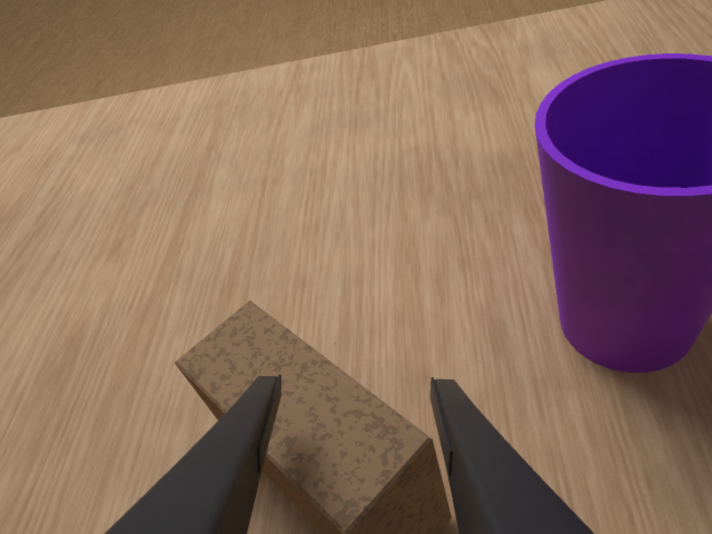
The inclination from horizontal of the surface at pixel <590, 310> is 84 degrees.
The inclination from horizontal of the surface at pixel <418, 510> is 90 degrees.
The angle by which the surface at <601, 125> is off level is 83 degrees.
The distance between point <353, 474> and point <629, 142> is 144 millimetres.
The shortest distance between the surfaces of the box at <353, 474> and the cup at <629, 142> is 72 millimetres.
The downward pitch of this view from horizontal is 44 degrees.
